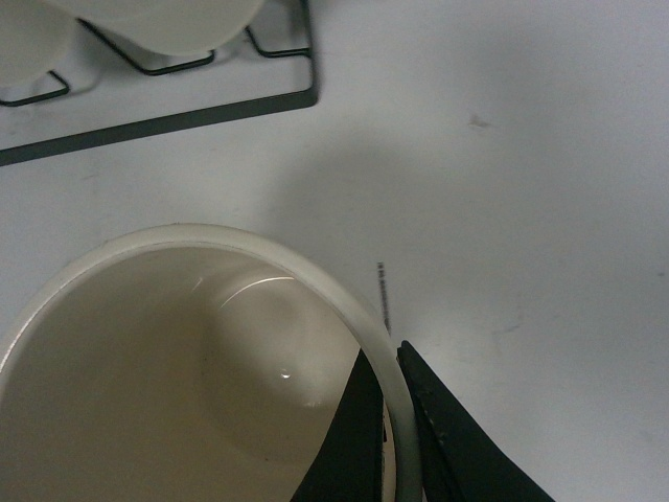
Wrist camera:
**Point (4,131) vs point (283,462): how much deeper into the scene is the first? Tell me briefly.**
102 millimetres.

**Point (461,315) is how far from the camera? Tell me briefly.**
I'd estimate 188 millimetres.

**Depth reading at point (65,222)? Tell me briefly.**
Somewhere near 234 millimetres.

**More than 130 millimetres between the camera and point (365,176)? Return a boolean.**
True

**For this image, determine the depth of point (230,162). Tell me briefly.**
Its depth is about 221 millimetres.

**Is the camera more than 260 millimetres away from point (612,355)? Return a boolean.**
False

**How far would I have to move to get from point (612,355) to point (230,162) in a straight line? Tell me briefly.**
It's about 201 millimetres.

